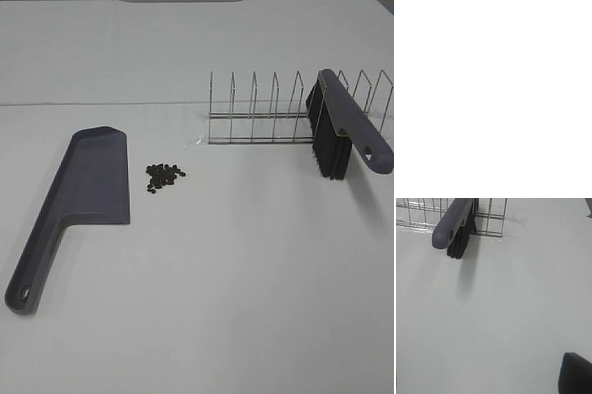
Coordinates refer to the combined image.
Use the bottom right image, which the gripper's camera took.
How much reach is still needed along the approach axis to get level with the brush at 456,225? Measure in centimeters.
31.2 centimeters
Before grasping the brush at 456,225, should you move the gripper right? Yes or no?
no
